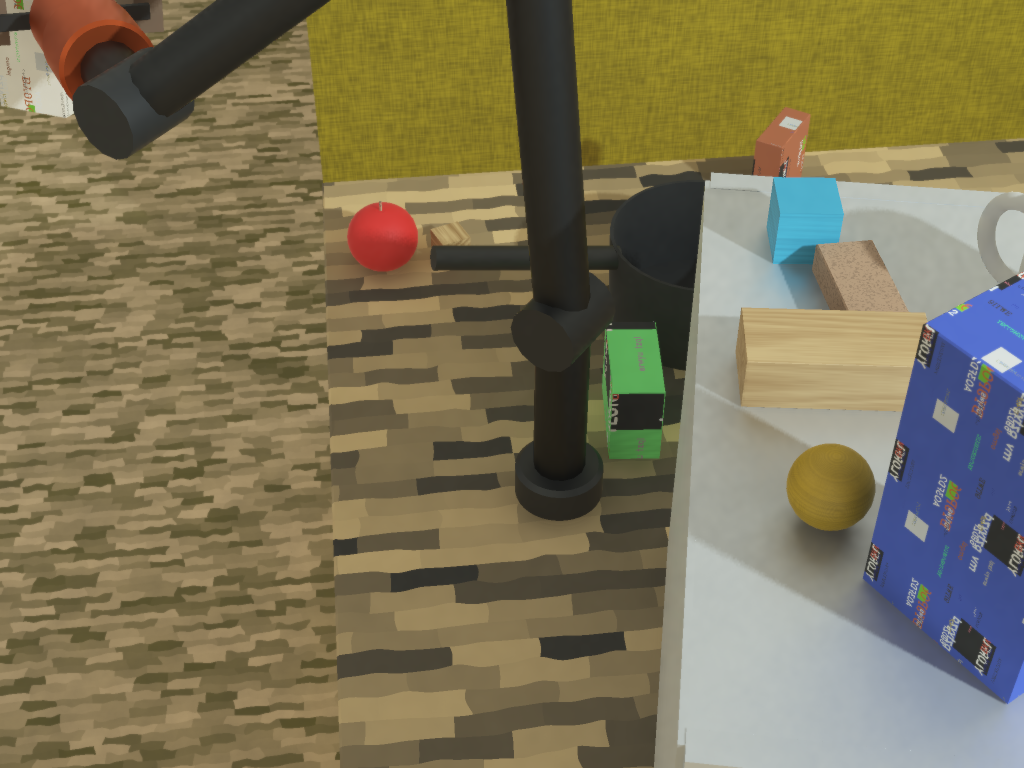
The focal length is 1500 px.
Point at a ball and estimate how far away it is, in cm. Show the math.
Position in the image: (830, 487)
Endpoints: (830, 443), (830, 530)
Apparent size = 530 - 443 = 87 px
True size ≈ 4.2 cm
Distance = focal length × true size / apparent size = 1500 × 4.2 / 87 = 72.4 cm
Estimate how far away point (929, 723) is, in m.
0.661
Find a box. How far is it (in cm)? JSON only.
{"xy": [855, 278], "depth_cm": 86.2}
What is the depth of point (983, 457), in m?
0.617
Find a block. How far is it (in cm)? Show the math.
Position in the image: (826, 358)
Endpoints: (829, 408), (832, 310)
Apparent size = √((832 - 829)² + (408 - 310)²) = 98 px
True size ≈ 5.5 cm
Distance = focal length × true size / apparent size = 1500 × 5.5 / 98 = 84.2 cm
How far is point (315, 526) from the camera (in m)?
2.055
